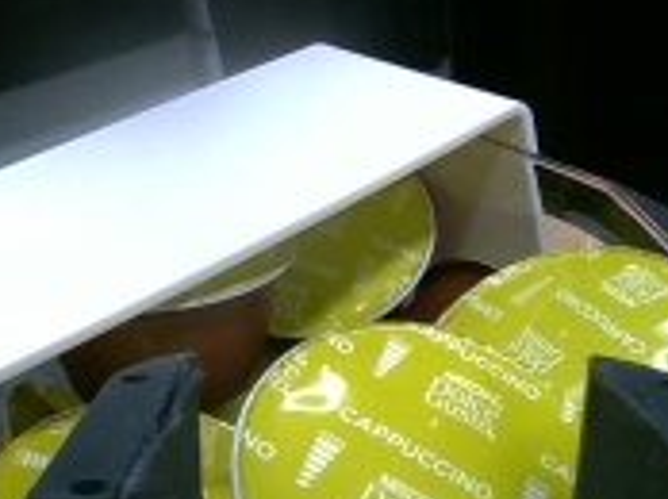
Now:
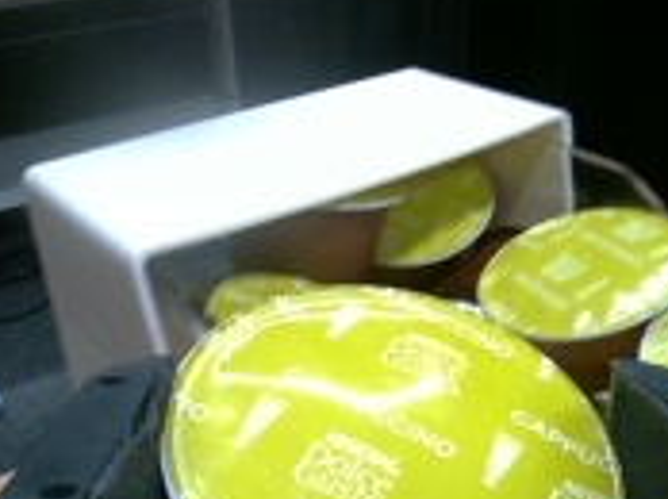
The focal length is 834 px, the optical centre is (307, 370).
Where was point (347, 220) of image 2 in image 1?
[201, 316]
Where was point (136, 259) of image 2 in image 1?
out of view
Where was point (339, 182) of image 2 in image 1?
[175, 268]
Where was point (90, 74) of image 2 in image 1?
[54, 25]
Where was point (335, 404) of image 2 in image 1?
moved
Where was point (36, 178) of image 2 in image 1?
out of view
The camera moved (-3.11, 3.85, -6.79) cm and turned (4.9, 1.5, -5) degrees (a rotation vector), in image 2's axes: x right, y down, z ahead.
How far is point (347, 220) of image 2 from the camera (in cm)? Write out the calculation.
Match in image 1: (201, 316)
Lens distortion: small
With the camera's turn undone = (201, 316) rotated by (-4.9, -1.5, 5) degrees = (181, 377)
Shift in x = 181 − 347 = -166 px
Pixels from centre = 181 − 307 = -126 px
Depth = (focal length × move right − pixels from centre × move ahead) / shift = (834 × (-3.11) − (-126) × (-6.79)) / (-166) = (-2593.74 − 855.54) / (-166) = -3449.28 / (-166) = 20.8 cm
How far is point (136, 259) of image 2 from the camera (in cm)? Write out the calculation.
Match in image 1: out of view, so can't triangulate
Estimated depth ≈ 17.3 cm
